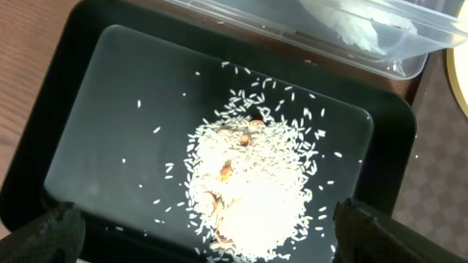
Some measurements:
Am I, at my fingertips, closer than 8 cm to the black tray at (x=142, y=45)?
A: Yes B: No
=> B
